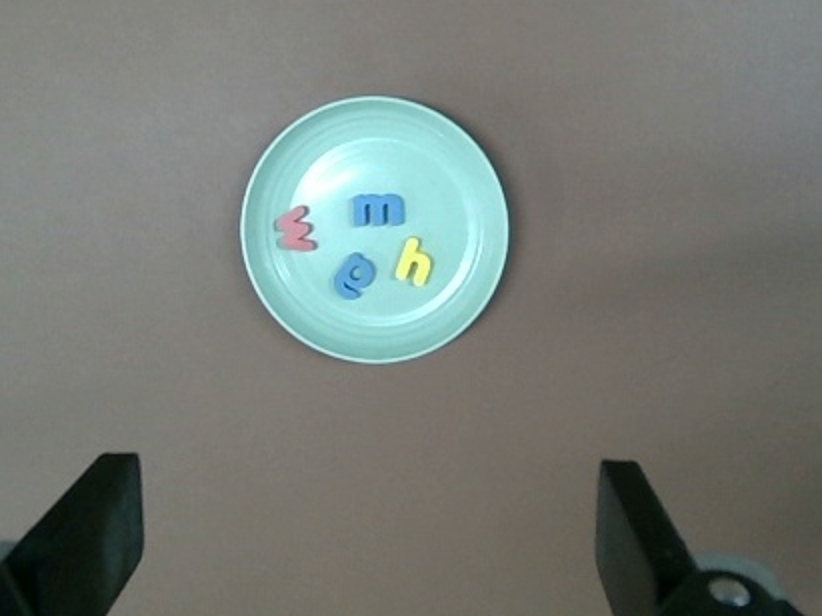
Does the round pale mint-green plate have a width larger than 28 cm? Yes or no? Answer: No.
